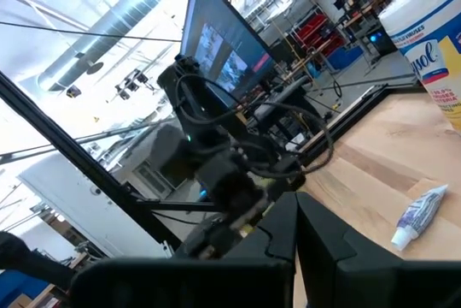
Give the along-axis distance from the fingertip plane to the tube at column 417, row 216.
18.0cm.
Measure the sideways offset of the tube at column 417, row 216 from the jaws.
16.3cm to the right.
